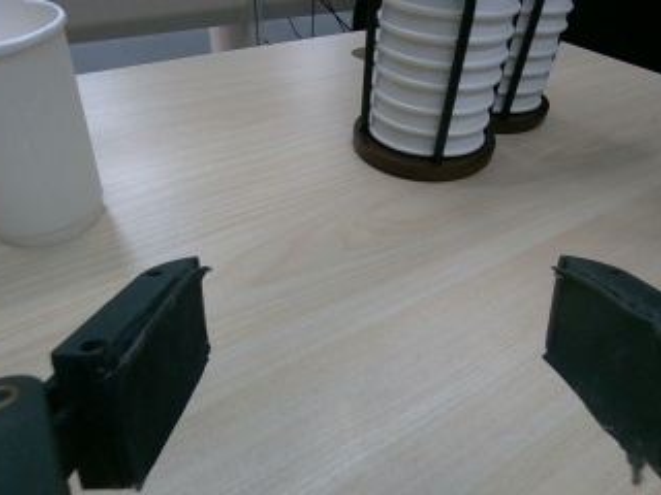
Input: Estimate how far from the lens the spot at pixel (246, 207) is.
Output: 28.2 cm
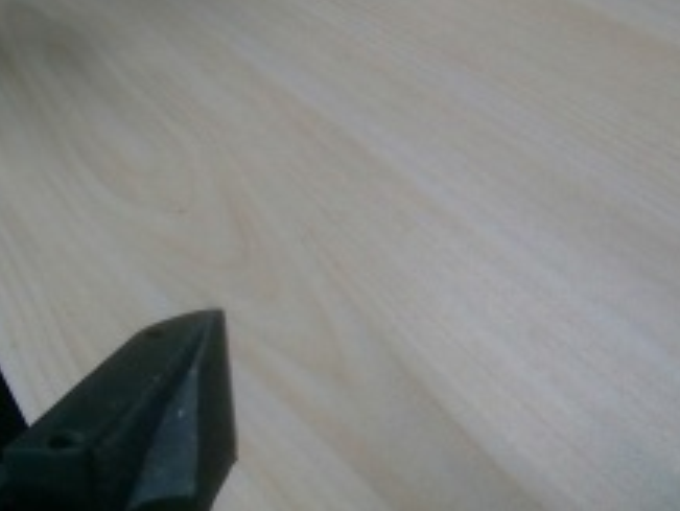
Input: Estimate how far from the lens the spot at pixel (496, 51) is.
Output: 20.1 cm
